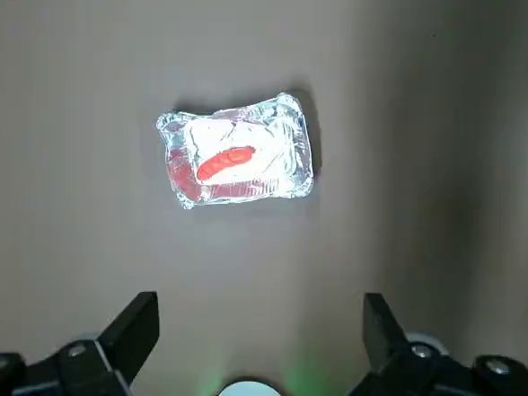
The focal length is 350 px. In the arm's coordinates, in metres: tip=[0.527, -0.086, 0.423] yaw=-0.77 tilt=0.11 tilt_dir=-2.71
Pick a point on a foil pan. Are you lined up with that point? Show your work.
Foil pan: at (242, 154)
Going straight down, the gripper lands at: (291, 158)
Gap right in the picture ≈ -0.077 m
Gap up in the picture ≈ 0.008 m
Picture right, in the arm's axes = (cos(yaw), sin(yaw)) = (cos(-0.77), sin(-0.77)) = (0.718, -0.696)
Picture up, in the arm's axes = (-sin(yaw), cos(yaw)) = (0.696, 0.718)
Move = gap right × picture right + gap up × picture up = -0.077 × (0.718, -0.696) + 0.008 × (0.696, 0.718) = (-0.050, 0.059) m
New position = tip + move = (0.527, -0.086) + (-0.050, 0.059) = (0.477, -0.027) m
Distance to move = √((-0.050)² + 0.059²) = 0.077 m
Lined up (within 0.02 m)? 0.077 ≥ 0.02, so no
